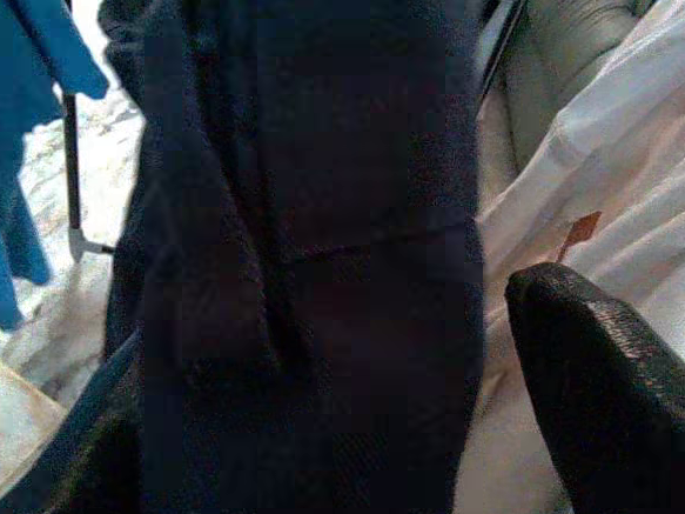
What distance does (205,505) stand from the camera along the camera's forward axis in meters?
0.061

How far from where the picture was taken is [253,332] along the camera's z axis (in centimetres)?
6.5

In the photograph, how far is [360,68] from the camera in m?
0.074

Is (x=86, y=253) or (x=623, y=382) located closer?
(x=623, y=382)

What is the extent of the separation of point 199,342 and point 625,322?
62 millimetres

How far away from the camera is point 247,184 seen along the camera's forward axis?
0.068 meters

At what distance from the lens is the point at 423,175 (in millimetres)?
75

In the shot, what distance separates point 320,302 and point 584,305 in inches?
1.69

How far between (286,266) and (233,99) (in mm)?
25

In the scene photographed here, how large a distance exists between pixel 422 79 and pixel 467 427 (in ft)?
0.187

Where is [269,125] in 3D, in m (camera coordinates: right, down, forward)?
(-0.010, -0.019, 0.067)

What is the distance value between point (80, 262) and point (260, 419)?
3.025 ft

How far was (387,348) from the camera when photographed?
7.3cm

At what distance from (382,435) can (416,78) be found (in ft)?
0.183

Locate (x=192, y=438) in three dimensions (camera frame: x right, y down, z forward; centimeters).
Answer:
(-2.0, 2.4, 6.3)

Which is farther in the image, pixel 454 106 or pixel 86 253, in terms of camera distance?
pixel 86 253

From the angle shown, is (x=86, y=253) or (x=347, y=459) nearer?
(x=347, y=459)

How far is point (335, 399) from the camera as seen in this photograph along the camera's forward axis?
69mm

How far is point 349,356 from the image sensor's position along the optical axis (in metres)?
0.071

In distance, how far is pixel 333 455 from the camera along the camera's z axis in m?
0.067

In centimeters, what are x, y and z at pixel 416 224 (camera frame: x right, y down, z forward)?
(1.2, -0.5, 7.5)
